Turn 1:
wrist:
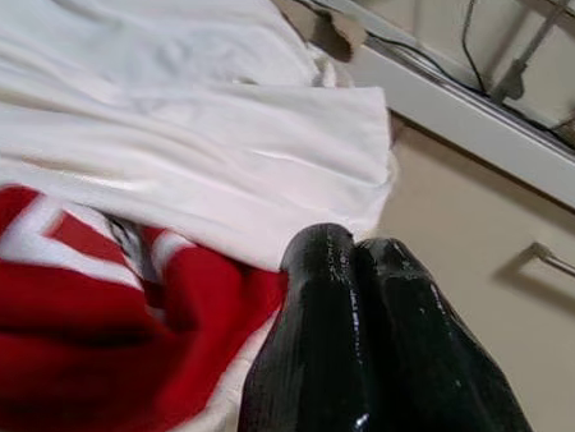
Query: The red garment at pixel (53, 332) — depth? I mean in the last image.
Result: approximately 132 millimetres
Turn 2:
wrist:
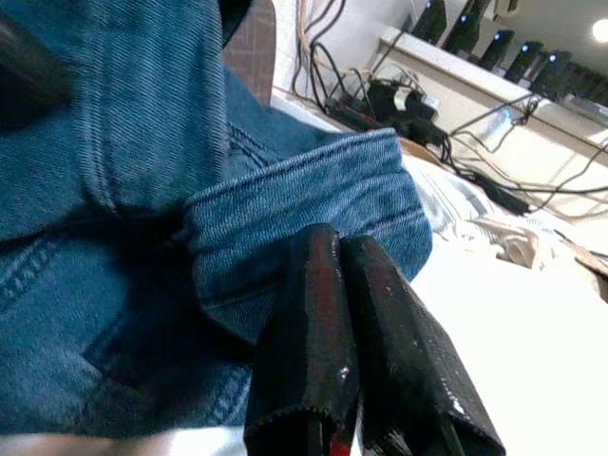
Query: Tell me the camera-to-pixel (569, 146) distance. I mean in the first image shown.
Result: approximately 994 millimetres
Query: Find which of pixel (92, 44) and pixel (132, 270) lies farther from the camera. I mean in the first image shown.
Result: pixel (92, 44)
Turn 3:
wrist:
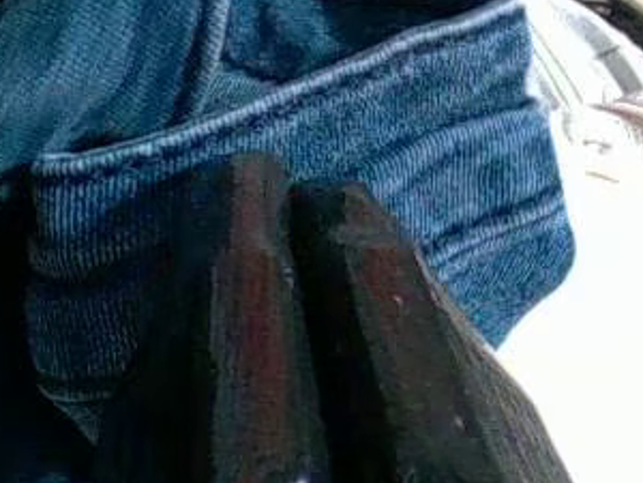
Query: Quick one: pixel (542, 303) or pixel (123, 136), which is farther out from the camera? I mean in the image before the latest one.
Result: pixel (542, 303)
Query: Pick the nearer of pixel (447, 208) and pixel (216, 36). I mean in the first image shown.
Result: pixel (216, 36)
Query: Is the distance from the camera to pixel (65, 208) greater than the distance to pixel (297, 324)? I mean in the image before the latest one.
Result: yes
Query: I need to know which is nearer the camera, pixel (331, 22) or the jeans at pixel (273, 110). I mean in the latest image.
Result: the jeans at pixel (273, 110)
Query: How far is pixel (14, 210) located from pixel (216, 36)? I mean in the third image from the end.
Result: approximately 189 millimetres
